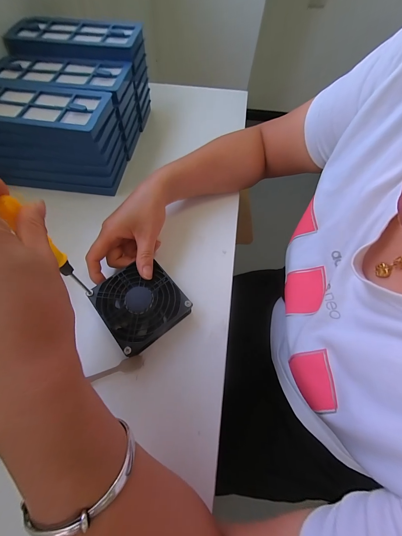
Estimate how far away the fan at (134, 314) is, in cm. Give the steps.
Endpoints: (107, 327), (173, 281)
Physical size ≈ 9.9 cm
Size in the image = √((173 - 107)² + (327 - 281)²) = 80 px
Focal length ≈ 230 px
Depth = focal length · physical size / size in the image = 230 · 9.9 / 80 = 28.5 cm
